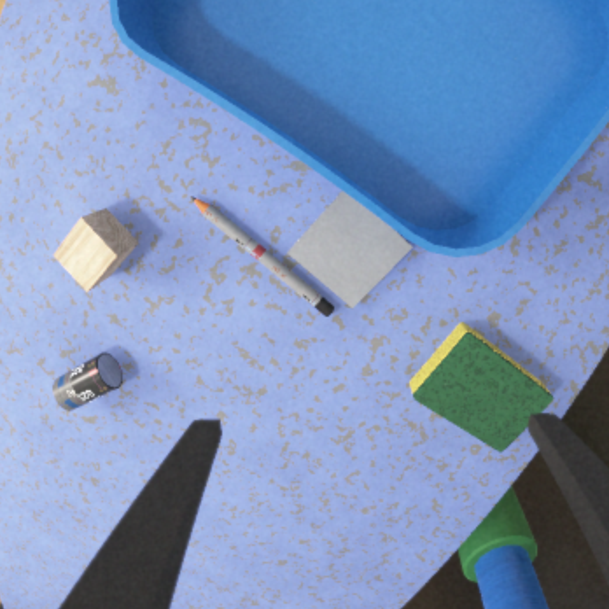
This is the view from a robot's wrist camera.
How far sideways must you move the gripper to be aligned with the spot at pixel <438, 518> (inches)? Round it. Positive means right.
+4
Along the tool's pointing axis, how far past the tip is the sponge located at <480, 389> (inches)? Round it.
8
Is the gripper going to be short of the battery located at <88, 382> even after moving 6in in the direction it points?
Yes
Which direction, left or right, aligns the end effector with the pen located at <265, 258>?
left
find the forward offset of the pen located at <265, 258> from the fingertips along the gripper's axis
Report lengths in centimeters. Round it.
22
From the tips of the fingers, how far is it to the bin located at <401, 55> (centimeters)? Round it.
26
